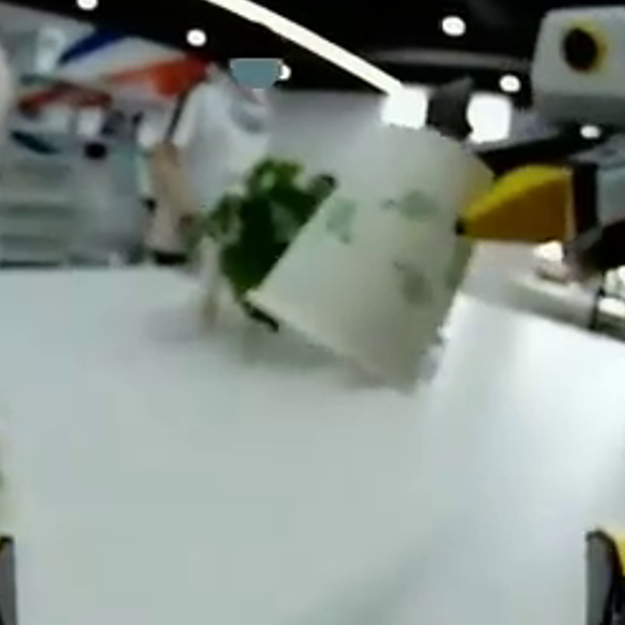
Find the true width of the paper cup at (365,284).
about 55 mm
